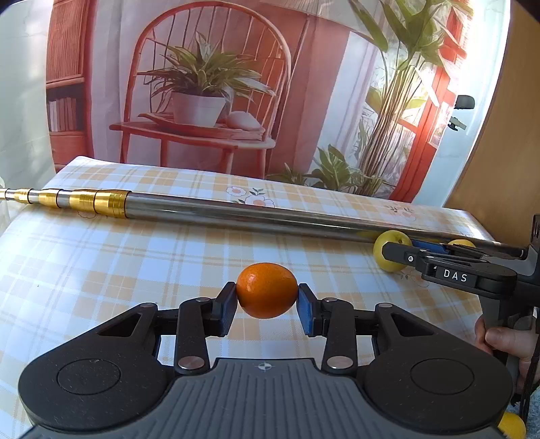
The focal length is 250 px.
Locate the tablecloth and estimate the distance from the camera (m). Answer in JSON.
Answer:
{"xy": [100, 264], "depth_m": 0.196}

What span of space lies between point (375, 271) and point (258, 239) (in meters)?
0.138

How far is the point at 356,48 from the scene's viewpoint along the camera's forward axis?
0.475m

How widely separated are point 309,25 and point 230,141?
14.52 inches

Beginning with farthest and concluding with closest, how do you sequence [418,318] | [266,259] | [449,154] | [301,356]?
[449,154]
[266,259]
[301,356]
[418,318]

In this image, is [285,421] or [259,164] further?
[259,164]

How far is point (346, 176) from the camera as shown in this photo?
0.705m

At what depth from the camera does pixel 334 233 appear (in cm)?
28.3

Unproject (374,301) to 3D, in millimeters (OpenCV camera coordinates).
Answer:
(110, 74, 230)

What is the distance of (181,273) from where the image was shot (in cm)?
21.3

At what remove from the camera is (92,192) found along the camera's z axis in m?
0.233

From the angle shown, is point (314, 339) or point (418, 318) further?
point (314, 339)

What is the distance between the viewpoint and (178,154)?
649 millimetres

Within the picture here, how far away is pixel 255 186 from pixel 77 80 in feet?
2.039

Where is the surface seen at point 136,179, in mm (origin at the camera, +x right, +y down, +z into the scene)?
(-181, -69, 318)

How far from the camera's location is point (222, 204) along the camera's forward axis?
26.2 centimetres

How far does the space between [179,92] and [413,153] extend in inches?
26.80

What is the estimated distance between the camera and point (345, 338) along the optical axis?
0.235 feet
